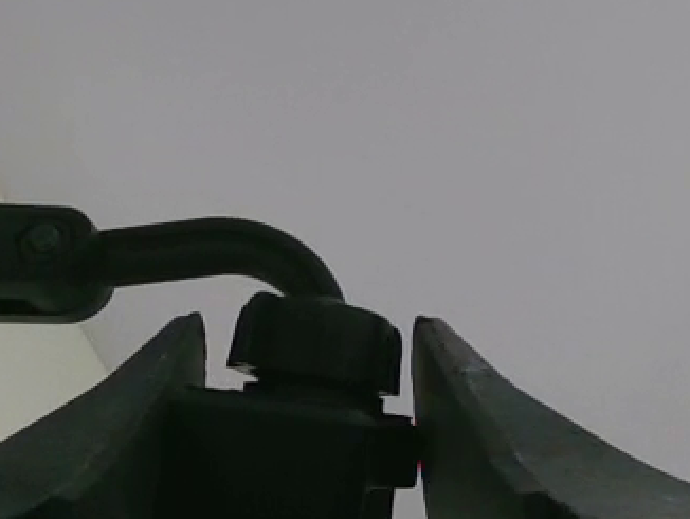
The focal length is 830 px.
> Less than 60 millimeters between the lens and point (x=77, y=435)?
No
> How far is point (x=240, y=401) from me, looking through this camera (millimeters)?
About 113 millimeters from the camera.
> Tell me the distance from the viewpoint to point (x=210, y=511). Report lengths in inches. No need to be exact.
Looks like 4 inches.
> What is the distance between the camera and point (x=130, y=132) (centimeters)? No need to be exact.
Its depth is about 37 centimeters.
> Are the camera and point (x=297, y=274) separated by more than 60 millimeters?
Yes
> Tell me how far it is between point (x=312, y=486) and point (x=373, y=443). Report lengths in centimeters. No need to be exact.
That's roughly 1 centimeter.
